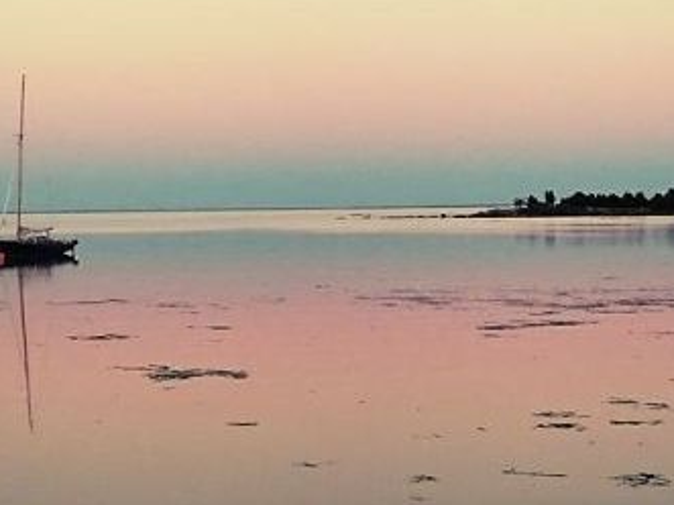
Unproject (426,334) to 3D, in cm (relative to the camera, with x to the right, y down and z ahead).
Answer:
(200, 186, 2816)

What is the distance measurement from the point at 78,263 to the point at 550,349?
49247 mm

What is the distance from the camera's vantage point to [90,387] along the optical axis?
20.7 metres

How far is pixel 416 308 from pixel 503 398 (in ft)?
53.2

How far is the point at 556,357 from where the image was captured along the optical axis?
23711 mm

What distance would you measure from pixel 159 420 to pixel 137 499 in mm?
4775

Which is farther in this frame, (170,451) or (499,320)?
(499,320)

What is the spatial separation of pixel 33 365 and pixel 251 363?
4.21 m

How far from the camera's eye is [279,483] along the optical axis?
13327 millimetres

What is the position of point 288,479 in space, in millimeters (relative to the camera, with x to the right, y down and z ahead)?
(-533, 2473, 13513)

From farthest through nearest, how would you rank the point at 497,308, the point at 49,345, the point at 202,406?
the point at 497,308
the point at 49,345
the point at 202,406

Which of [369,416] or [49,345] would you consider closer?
[369,416]

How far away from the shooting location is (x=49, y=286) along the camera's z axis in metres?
49.8

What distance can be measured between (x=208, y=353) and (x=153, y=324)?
6835mm

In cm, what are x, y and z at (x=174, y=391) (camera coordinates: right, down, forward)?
(-263, 226, 1998)

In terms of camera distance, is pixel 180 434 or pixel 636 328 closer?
pixel 180 434

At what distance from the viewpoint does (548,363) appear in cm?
2289

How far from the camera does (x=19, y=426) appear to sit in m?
17.1

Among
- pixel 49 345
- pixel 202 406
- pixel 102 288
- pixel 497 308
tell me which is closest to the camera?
pixel 202 406

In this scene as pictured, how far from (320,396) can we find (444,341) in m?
7.86

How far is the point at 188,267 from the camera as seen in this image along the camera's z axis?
62.9 m

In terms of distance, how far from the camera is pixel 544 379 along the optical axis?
20.9 metres

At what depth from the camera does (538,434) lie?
52.6 ft
